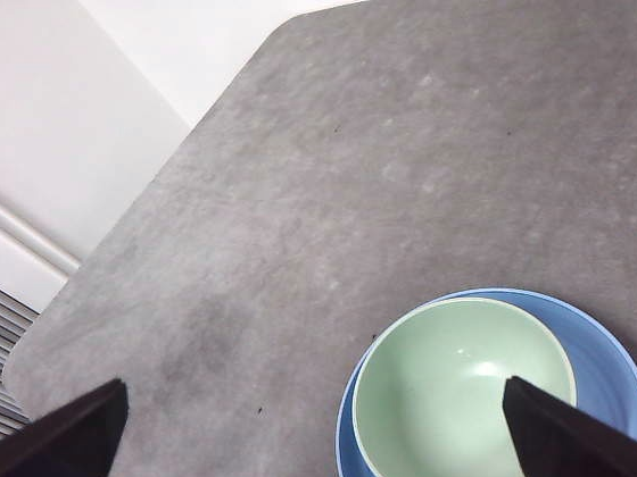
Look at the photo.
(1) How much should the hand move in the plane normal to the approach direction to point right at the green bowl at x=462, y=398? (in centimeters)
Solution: right: 10.3, then down: 14.3
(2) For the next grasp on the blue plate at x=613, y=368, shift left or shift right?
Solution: right
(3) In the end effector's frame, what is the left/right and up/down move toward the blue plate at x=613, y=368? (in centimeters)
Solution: right: 18.2, then down: 9.8
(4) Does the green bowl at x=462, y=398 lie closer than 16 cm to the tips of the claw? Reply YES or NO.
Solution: NO
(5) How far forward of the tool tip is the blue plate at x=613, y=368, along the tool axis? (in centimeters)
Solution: 16.8
